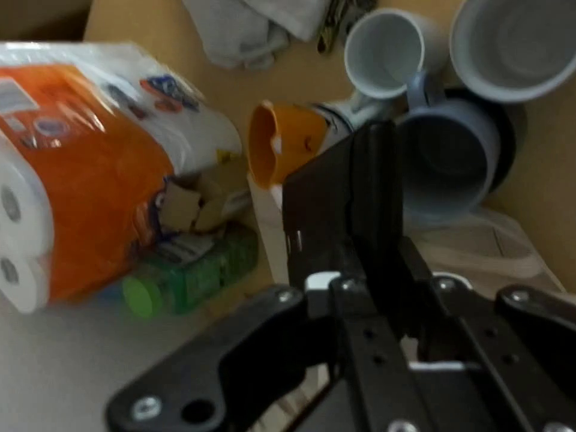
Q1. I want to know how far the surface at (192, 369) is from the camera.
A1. Around 9.2 centimetres

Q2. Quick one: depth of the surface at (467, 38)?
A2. Around 33.9 centimetres

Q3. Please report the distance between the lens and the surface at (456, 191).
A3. Around 36.6 centimetres

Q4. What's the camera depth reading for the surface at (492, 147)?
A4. Around 31.2 centimetres

